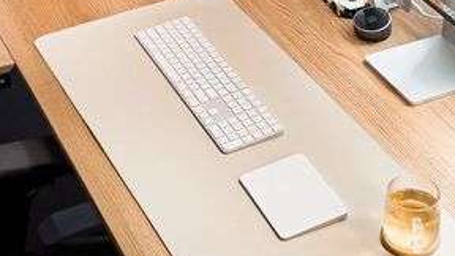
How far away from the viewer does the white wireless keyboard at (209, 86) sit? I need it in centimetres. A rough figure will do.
The depth is 238 centimetres.

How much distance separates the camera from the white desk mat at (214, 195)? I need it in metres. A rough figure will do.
I'd estimate 2.18 metres.

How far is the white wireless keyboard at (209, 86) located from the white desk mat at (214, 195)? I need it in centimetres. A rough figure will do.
They're about 24 centimetres apart.

